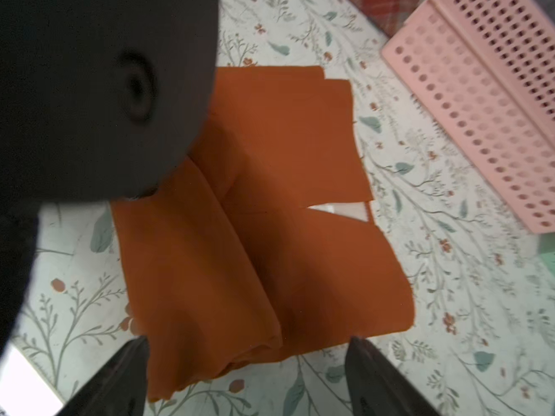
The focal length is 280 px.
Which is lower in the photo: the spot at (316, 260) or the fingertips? the fingertips
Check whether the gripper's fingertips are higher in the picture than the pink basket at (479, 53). no
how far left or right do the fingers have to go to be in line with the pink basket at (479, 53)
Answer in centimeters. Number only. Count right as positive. +24.3
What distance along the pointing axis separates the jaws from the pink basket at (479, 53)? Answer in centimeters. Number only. 27.9
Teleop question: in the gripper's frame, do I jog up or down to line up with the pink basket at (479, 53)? up
